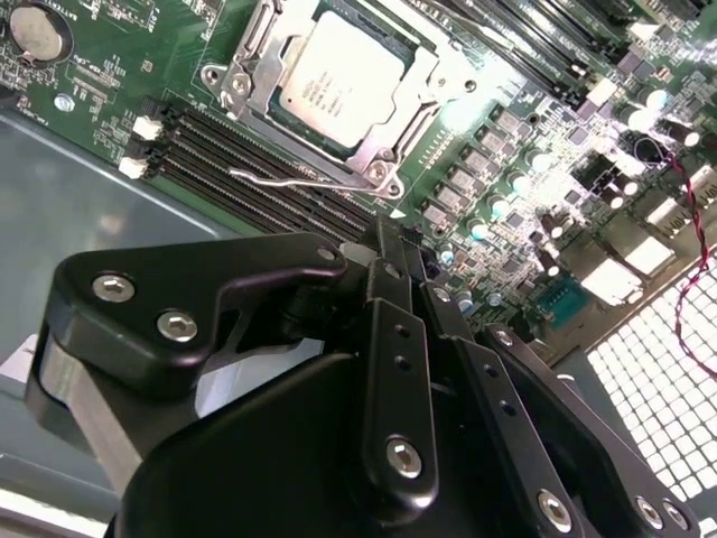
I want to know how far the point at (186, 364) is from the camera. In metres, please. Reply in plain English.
The point at (186, 364) sits 0.067 metres from the camera.
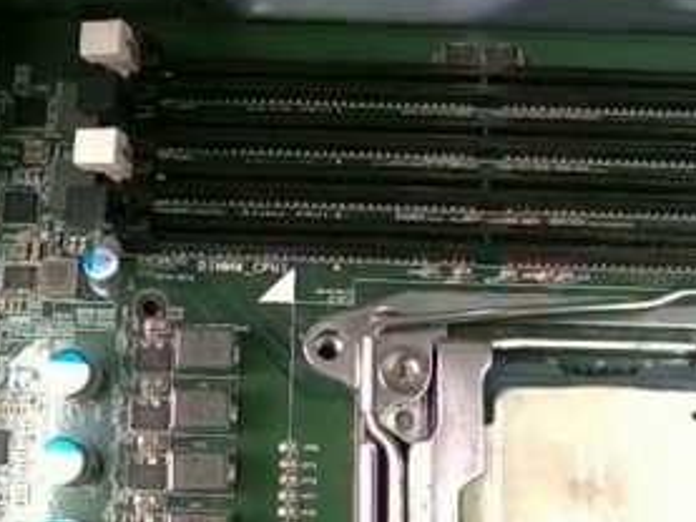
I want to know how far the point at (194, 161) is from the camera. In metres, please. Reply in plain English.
The point at (194, 161) sits 0.181 metres from the camera.
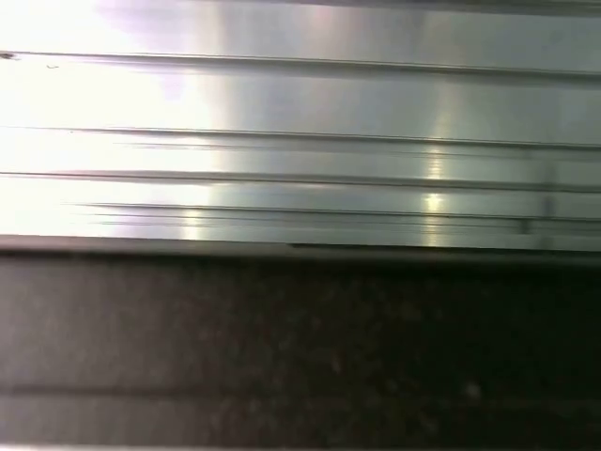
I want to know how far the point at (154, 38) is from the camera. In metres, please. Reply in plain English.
The point at (154, 38) sits 0.188 metres from the camera.
